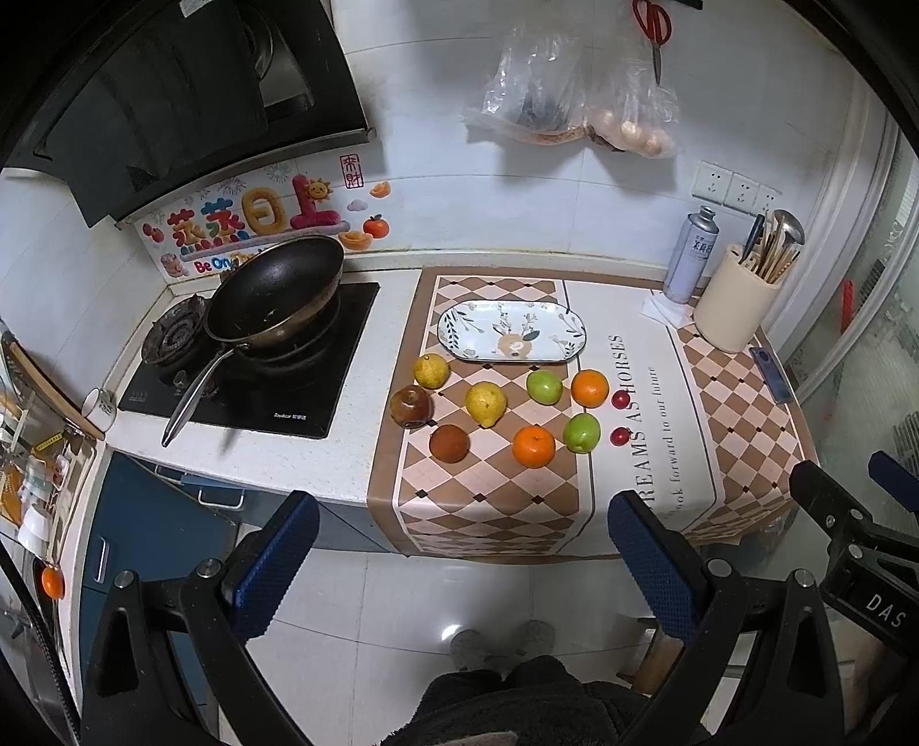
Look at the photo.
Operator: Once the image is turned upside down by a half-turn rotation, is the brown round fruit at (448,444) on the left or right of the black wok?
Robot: Left
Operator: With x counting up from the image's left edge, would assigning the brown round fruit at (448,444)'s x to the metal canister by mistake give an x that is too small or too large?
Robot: Too small
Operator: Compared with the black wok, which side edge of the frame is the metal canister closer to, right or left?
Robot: Right
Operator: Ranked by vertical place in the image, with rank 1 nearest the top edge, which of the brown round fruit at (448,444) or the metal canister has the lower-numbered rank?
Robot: The metal canister
